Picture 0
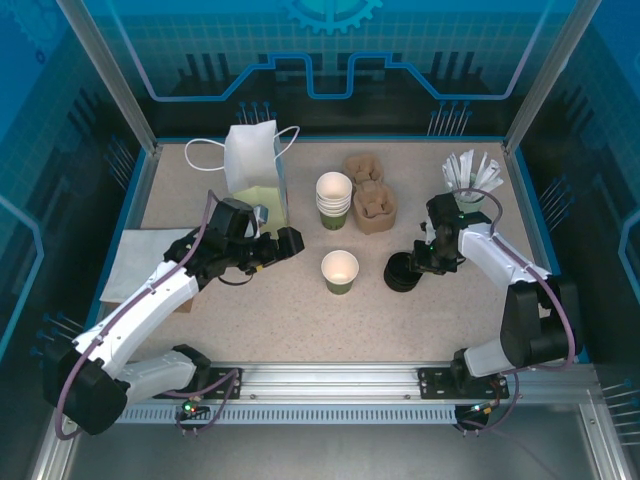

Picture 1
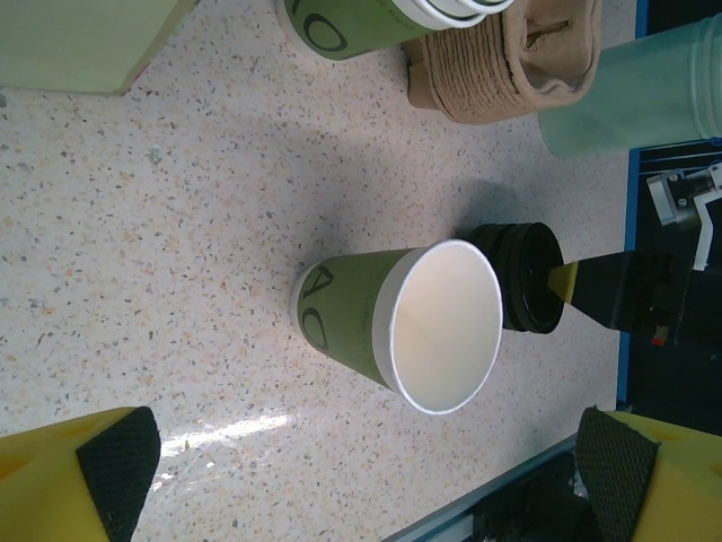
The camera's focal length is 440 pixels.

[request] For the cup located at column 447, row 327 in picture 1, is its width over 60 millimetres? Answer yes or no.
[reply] Yes.
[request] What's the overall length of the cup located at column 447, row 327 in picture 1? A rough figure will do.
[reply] 115 millimetres.
